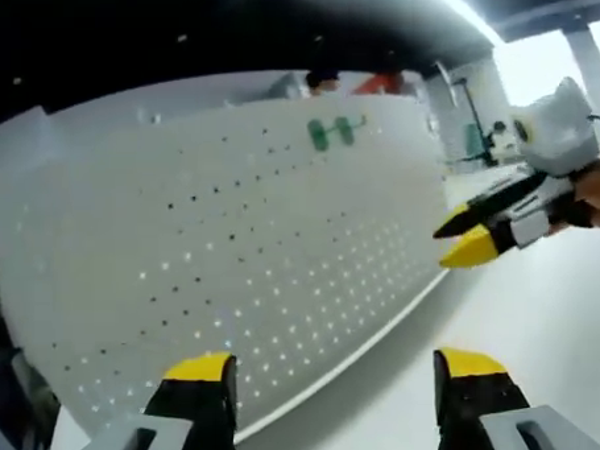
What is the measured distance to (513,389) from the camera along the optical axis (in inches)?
2.33

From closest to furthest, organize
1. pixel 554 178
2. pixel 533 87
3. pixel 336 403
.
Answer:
1. pixel 554 178
2. pixel 336 403
3. pixel 533 87

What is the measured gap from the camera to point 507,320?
0.991ft

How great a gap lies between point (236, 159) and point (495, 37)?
511.1 cm

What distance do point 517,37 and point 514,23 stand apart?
0.338 metres

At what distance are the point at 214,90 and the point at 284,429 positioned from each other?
3.050m

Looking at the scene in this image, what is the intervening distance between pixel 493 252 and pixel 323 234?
21.1 centimetres

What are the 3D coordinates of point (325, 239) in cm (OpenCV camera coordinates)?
(3.2, 1.9, 35.8)

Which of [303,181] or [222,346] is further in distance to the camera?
[303,181]

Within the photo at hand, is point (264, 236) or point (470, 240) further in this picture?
point (264, 236)

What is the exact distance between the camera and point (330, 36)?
9.264ft

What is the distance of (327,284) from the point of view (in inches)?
14.00

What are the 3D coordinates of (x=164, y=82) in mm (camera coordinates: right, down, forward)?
(-1440, -1441, 2377)

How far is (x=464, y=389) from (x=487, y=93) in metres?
5.215

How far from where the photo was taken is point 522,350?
0.769 feet

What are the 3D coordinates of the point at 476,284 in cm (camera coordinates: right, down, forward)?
(31.9, 11.0, 43.0)

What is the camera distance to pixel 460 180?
1544mm

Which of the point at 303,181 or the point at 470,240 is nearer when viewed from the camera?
the point at 470,240

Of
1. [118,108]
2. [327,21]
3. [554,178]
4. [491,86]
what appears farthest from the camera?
[491,86]

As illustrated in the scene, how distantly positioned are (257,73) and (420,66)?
9.603ft

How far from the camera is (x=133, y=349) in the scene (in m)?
0.225

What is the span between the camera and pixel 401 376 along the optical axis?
302mm

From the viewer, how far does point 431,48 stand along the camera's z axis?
3.446 metres
